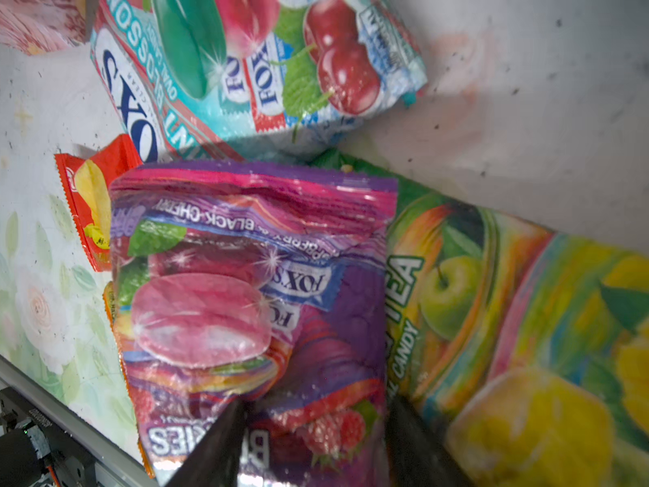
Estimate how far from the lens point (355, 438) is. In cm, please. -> approximately 7.4 cm
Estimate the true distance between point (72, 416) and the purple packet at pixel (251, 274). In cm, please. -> approximately 35.7 cm
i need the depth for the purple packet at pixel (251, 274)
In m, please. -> approximately 0.081 m
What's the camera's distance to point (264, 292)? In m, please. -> approximately 0.080 m
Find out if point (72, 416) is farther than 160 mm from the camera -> yes
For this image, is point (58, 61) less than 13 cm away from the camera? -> no
